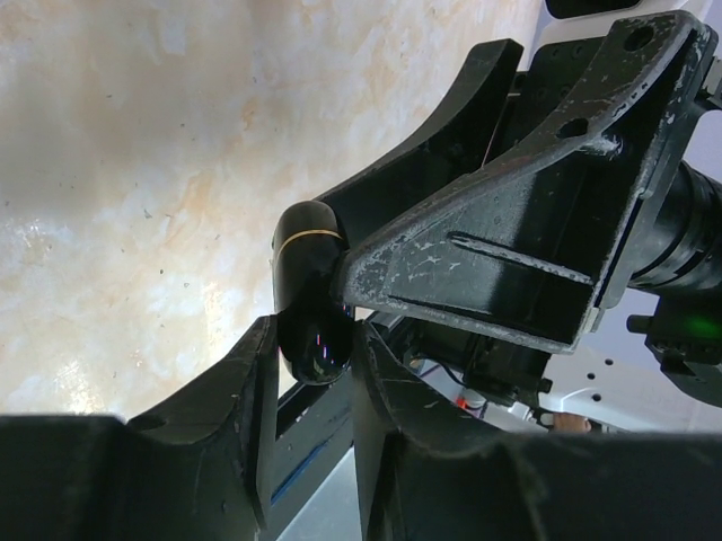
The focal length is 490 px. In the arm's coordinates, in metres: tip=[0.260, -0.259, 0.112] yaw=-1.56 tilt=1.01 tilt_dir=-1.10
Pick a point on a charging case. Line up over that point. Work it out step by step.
Charging case: at (309, 272)
Going straight down, the gripper lands at: (115, 252)
Error right in the image: about -0.007 m, after correcting for the viewing angle (in raw pixels, the point is right of the landing spot)
Error up in the image: about 0.025 m, after correcting for the viewing angle (in raw pixels, the point is below the landing spot)
Image right, in the arm's axes = (cos(yaw), sin(yaw)) = (cos(-1.56), sin(-1.56)) = (0.011, -1.000)
Image up, in the arm's axes = (-sin(yaw), cos(yaw)) = (1.000, 0.011)
Move = error right * image right + error up * image up = -0.007 * (0.011, -1.000) + 0.025 * (1.000, 0.011) = (0.025, 0.007) m
New position = tip + move = (0.260, -0.259) + (0.025, 0.007) = (0.285, -0.252) m
Length of the move = sqrt(0.025^2 + 0.007^2) = 0.026 m
Already lined up (within 0.02 m)? 0.026 >= 0.02, so no
